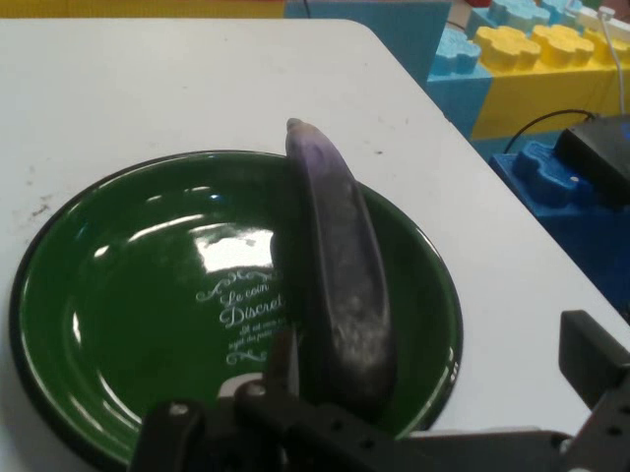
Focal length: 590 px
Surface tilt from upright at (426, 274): 38°
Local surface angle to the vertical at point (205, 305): 89°
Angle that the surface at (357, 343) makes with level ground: 22°
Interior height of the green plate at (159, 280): 1.2 in
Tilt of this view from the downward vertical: 47°
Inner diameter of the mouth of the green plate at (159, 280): 8.3 in
